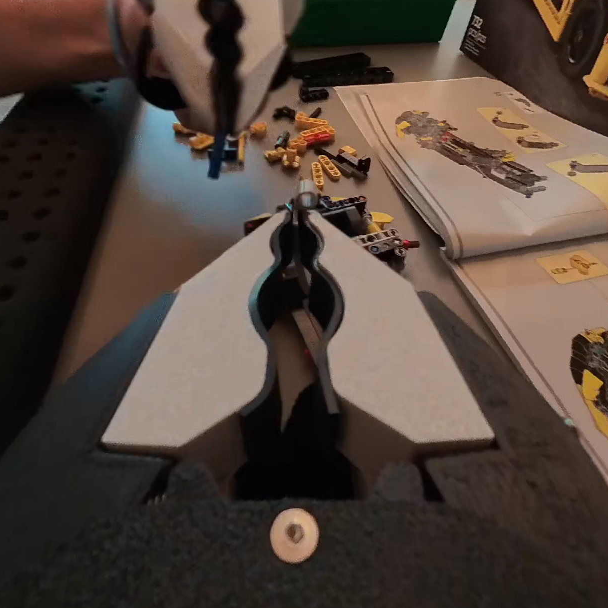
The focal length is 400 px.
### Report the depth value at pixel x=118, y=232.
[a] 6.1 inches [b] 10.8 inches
b

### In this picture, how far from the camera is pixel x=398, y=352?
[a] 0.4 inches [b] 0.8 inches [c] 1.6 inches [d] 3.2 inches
d

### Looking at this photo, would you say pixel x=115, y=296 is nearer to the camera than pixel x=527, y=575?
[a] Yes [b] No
b

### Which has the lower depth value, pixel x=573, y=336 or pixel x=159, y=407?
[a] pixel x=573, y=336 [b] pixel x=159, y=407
b

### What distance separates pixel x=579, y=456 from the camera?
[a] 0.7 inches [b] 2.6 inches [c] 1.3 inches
b

